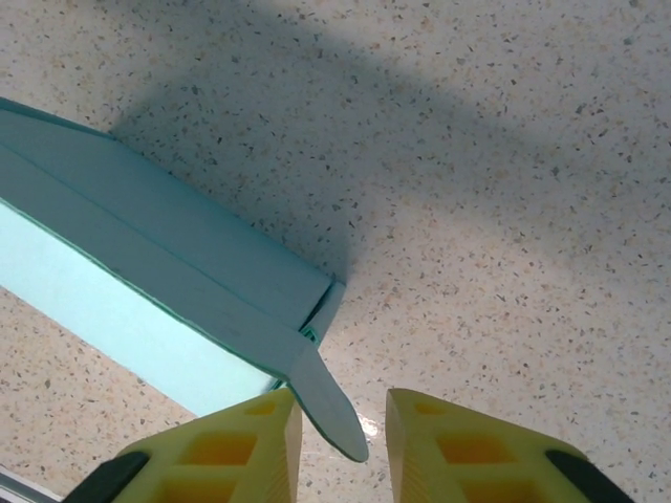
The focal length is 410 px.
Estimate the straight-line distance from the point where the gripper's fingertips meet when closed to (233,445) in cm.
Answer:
2.9

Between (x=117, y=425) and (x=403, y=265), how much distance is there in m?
0.191

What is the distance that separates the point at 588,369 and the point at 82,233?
23.0 cm

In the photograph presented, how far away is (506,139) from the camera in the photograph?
20.3 centimetres

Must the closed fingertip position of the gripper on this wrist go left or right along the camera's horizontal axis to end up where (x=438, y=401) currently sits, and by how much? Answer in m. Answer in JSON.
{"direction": "right", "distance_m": 0.019}

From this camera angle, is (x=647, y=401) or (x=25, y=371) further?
(x=25, y=371)

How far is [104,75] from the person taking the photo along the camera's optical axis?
0.220 meters

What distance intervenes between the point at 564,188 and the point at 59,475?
330 millimetres

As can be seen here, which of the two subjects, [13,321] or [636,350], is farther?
[13,321]

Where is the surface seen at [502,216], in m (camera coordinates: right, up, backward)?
(0.084, 0.020, -0.207)

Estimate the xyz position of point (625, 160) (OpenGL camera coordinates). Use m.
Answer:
(0.141, 0.046, -0.198)

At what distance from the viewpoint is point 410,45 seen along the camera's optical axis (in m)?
0.203

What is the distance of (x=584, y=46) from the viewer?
0.195 m

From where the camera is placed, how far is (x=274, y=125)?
214 millimetres

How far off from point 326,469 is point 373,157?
6.82 inches

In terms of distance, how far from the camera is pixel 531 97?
0.200m

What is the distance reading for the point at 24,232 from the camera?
0.118m

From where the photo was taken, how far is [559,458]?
6.1cm

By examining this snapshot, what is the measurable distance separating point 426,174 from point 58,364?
0.237 metres

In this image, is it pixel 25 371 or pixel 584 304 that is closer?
pixel 584 304

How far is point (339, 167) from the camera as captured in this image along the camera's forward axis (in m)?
0.213

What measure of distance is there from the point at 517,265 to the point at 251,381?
0.494ft

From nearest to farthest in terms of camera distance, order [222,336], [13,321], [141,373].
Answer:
1. [222,336]
2. [141,373]
3. [13,321]

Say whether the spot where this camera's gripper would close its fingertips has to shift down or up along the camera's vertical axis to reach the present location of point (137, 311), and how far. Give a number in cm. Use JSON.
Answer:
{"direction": "up", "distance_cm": 1.8}

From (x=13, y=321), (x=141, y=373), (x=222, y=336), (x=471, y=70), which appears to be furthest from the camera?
(x=13, y=321)

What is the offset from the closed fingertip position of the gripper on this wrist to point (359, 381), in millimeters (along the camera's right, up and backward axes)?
(11, -34, -130)

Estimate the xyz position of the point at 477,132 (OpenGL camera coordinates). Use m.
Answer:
(0.070, 0.062, -0.204)
